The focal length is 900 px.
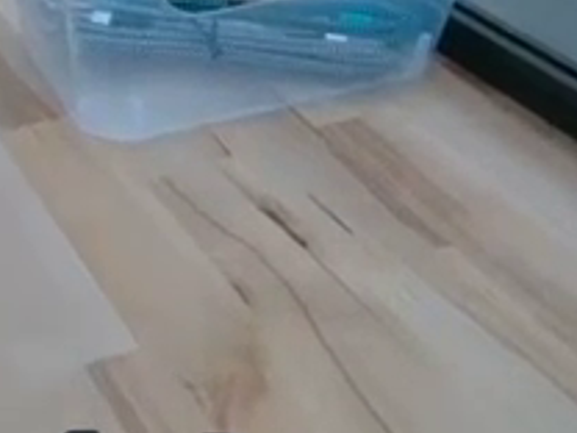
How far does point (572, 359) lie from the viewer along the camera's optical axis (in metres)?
0.32

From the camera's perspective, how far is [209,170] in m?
0.38

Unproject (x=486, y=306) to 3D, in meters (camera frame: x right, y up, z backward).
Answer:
(0.065, -0.032, -0.332)

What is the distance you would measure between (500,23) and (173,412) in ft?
0.88

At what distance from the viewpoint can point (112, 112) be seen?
0.38 metres

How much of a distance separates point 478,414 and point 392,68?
7.72 inches

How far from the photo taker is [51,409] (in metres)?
0.27

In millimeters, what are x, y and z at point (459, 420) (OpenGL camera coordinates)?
(50, -62, -288)

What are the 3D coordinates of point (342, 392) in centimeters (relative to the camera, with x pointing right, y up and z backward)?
(1.6, -5.5, -29.1)

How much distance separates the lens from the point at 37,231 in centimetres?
33.5

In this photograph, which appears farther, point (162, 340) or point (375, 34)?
point (375, 34)

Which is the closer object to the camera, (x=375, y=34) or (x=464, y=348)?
(x=464, y=348)

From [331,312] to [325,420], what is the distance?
1.93 inches

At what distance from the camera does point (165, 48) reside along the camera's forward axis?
37.4 cm

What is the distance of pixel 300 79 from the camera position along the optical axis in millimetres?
418

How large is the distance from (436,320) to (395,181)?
0.264 ft

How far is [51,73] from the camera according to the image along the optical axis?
408 mm

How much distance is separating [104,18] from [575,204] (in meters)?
0.20

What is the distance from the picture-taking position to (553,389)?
0.30 m

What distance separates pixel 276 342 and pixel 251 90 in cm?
14.2
